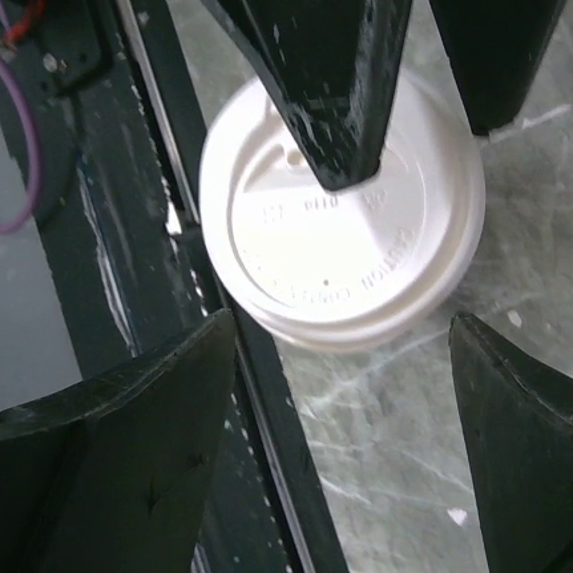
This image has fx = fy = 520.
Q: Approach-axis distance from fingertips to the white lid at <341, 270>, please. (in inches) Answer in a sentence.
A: The forward distance from the fingertips along the gripper's axis to the white lid at <341, 270> is 0.4 inches.
